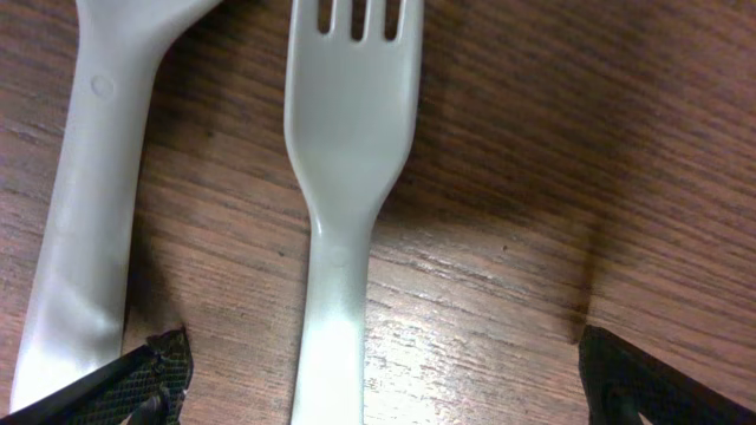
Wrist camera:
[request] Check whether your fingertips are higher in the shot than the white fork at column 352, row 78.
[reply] No.
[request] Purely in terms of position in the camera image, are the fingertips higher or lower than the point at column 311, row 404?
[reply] Higher.
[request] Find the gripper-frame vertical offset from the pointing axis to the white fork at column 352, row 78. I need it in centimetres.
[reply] 6.4 centimetres up.
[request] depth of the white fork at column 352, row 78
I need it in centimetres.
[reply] 7.2 centimetres.
